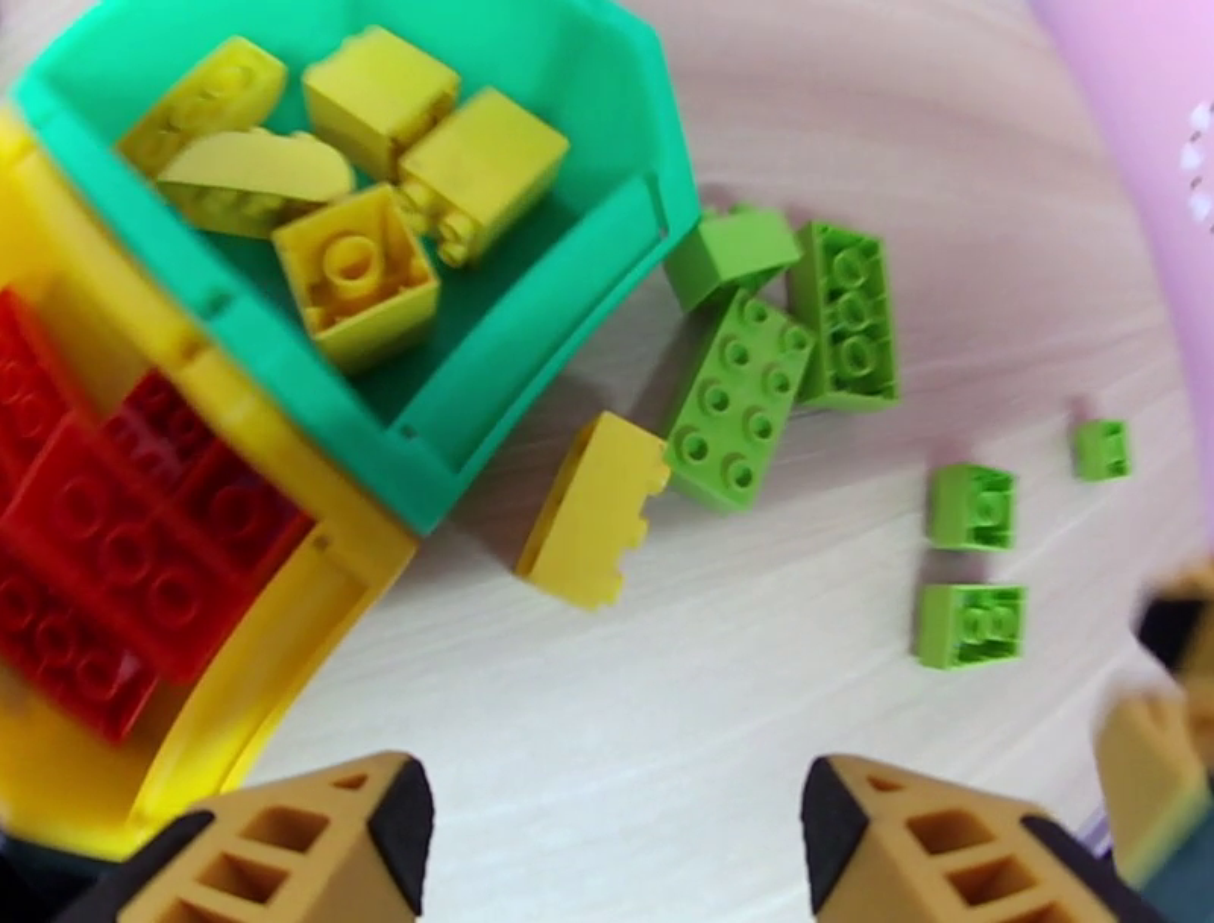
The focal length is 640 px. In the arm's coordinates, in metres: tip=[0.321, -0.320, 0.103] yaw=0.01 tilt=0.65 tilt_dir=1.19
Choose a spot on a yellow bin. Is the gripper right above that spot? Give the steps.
Yellow bin: pixel (258, 639)
Spot straight below the gripper: (526, 674)
Gap right in the image ≈ -0.070 m
Gap up in the image ≈ 0.015 m
Image right, in the arm's axes = (cos(yaw), sin(yaw)) = (cos(0.01), sin(0.01)) = (1.000, 0.010)
Image up, in the arm's axes = (-sin(yaw), cos(yaw)) = (-0.010, 1.000)
Move = gap right * image right + gap up * image up = -0.070 * (1.000, 0.010) + 0.015 * (-0.010, 1.000) = (-0.070, 0.014) m
Target = tip + move = (0.321, -0.320) + (-0.070, 0.014) = (0.251, -0.306) m
Distance to move = sqrt((-0.070)^2 + 0.014^2) = 0.071 m
Lined up (within 0.02 m)? 0.071 >= 0.02, so no
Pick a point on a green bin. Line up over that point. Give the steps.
Green bin: pixel (516, 359)
Spot straight below the gripper: (526, 674)
Gap right in the image ≈ -0.010 m
Gap up in the image ≈ 0.082 m
Image right, in the arm's axes = (cos(yaw), sin(yaw)) = (cos(0.01), sin(0.01)) = (1.000, 0.010)
Image up, in the arm's axes = (-sin(yaw), cos(yaw)) = (-0.010, 1.000)
Move = gap right * image right + gap up * image up = -0.010 * (1.000, 0.010) + 0.082 * (-0.010, 1.000) = (-0.011, 0.082) m
Target = tip + move = (0.321, -0.320) + (-0.011, 0.082) = (0.310, -0.238) m
Distance to move = sqrt((-0.011)^2 + 0.082^2) = 0.083 m
Lined up before moving (within 0.02 m)? 0.083 >= 0.02, so no
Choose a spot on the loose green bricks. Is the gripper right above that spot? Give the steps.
Loose green bricks: pixel (736, 398)
Spot straight below the gripper: (526, 674)
Gap right in the image ≈ 0.058 m
Gap up in the image ≈ 0.082 m
Image right, in the arm's axes = (cos(yaw), sin(yaw)) = (cos(0.01), sin(0.01)) = (1.000, 0.010)
Image up, in the arm's axes = (-sin(yaw), cos(yaw)) = (-0.010, 1.000)
Move = gap right * image right + gap up * image up = 0.058 * (1.000, 0.010) + 0.082 * (-0.010, 1.000) = (0.057, 0.083) m
Target = tip + move = (0.321, -0.320) + (0.057, 0.083) = (0.378, -0.237) m
Distance to move = sqrt(0.057^2 + 0.083^2) = 0.101 m
Lined up (within 0.02 m)? 0.101 >= 0.02, so no
